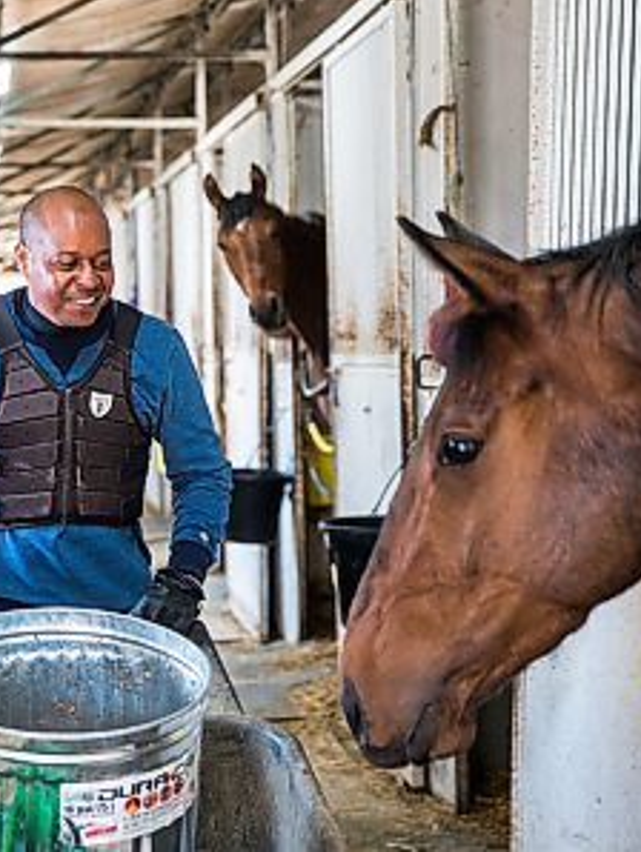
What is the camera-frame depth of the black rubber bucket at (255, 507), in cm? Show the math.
Edge pixels: (259, 468), (259, 544)
True size across the view ≈ 31.7 cm
Apparent size = 544 - 468 = 76 px
Focal length ≈ 1470 px
Depth = focal length · true size / apparent size = 1470 · 31.7 / 76 = 613.1 cm
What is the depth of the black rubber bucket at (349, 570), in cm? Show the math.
Edge pixels: (380, 515), (338, 627)
True size across the view ≈ 32.6 cm
Apparent size = √((380 - 338)² + (627 - 515)²) = 120 px
Depth = focal length · true size / apparent size = 1470 · 32.6 / 120 = 399.4 cm
